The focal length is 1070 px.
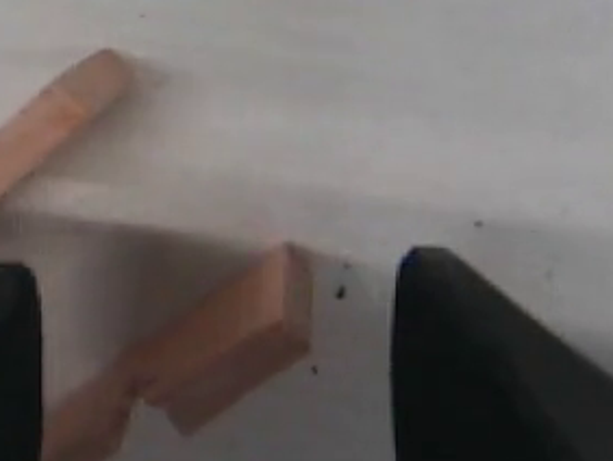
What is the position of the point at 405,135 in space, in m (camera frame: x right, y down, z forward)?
(0.013, -0.012, 0.140)

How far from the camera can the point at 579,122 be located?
13.9 centimetres

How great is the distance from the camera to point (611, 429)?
0.085 metres

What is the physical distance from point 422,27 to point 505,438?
61mm

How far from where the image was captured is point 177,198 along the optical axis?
0.143 m

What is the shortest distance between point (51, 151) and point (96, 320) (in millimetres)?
25

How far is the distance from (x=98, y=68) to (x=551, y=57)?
0.057 m

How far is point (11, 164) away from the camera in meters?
0.131

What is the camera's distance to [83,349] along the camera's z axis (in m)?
0.148

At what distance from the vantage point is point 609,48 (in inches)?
5.37

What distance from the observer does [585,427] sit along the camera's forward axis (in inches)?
3.34

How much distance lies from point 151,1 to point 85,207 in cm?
2.9

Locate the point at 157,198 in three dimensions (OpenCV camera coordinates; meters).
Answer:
(-0.020, -0.004, 0.143)

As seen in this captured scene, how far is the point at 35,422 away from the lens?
0.386 ft

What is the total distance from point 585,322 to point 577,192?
0.017 metres

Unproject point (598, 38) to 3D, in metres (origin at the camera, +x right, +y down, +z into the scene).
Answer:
(0.036, -0.024, 0.136)

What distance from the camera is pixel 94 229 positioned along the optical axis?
144 mm
